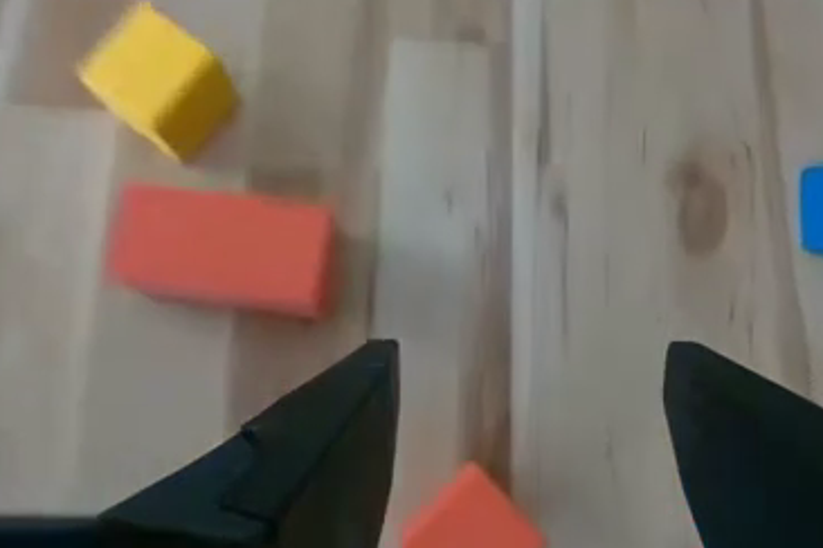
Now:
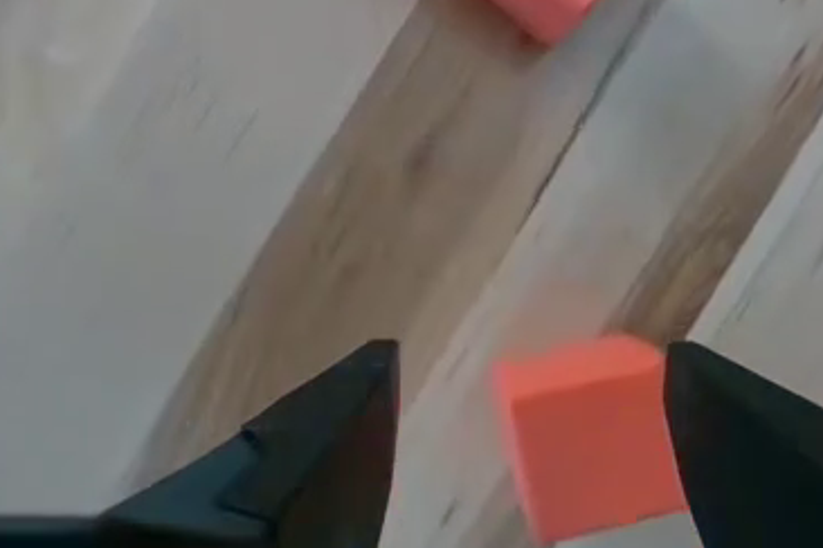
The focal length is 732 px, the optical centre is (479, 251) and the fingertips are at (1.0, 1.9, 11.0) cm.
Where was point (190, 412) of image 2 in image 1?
out of view
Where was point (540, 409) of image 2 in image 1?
[423, 540]
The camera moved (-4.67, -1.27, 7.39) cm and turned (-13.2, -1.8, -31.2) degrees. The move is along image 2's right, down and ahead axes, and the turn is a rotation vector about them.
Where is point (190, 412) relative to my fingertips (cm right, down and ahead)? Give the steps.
Same point in image 1: out of view, so can't triangulate
Depth ≈ 15.3 cm
Right of the camera = (x − centre x) × depth ÷ focal length = (190 − 479) × 15.3 ÷ 732 = -6.0 cm
Down from the camera = (y − centre y) × depth ÷ focal length = (412 − 251) × 15.3 ÷ 732 = 3.4 cm
Offset = (right, down, depth) − fingertips = (-6.0, 3.4, 15.3) − (1.0, 1.9, 11.0) = (-7.0, 1.5, 4.3) cm
Between the fingers? no
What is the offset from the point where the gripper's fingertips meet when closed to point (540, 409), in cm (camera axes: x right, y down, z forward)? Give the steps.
Same point in image 1: (423, 540)
Lens distortion: small
Corrected for the turn = (423, 540) rotated by (13.2, 1.8, 31.2) degrees = (357, 306)
Disparity in x = 357 − 540 = -183 px
Pixels from centre = 357 − 479 = -122 px
Depth = (focal length × move right − pixels from centre × move ahead) ÷ disparity = (732 × (-4.67) − (-122) × 7.39) ÷ (-183) = (-3418.44 − (-901.58)) ÷ (-183) = -2516.86 ÷ (-183) = 13.8 cm
Right of the camera = (x − centre x) × depth ÷ focal length = (540 − 479) × 13.8 ÷ 732 = 1.2 cm
Down from the camera = (y − centre y) × depth ÷ focal length = (409 − 251) × 13.8 ÷ 732 = 3.0 cm
Offset = (right, down, depth) − fingertips = (1.2, 3.0, 13.8) − (1.0, 1.9, 11.0) = (0.2, 1.1, 2.8) cm
Between the fingers? no
